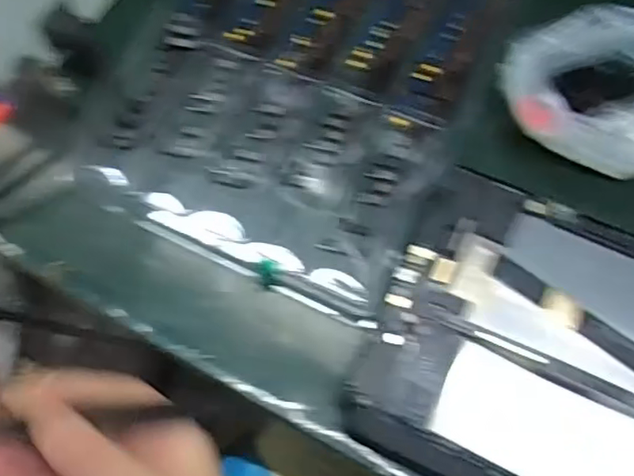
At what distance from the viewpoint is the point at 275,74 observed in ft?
1.309

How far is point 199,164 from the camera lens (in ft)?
1.260

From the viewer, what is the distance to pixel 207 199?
0.375m

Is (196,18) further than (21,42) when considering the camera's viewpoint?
Yes

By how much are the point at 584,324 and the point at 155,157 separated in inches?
10.55

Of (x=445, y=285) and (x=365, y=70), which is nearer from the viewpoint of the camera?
(x=445, y=285)

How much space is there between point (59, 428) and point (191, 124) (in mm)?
246

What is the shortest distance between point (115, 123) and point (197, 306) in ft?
0.458

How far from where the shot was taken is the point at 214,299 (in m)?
0.362

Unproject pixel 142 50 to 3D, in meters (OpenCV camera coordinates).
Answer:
(-0.124, -0.132, 0.404)

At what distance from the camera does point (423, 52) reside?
411mm

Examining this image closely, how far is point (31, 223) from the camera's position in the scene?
371 millimetres

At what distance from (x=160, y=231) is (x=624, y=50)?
0.958ft

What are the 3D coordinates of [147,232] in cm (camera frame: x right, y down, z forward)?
(-10.9, -0.4, 36.4)

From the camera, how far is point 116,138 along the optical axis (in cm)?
38.9

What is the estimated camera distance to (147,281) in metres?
0.362

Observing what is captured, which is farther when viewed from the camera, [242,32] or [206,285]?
[242,32]

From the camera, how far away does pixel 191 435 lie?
236 mm

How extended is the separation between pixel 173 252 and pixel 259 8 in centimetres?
18.7

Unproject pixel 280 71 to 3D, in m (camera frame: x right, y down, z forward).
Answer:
(-0.027, -0.111, 0.399)

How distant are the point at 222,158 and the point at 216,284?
0.273 feet
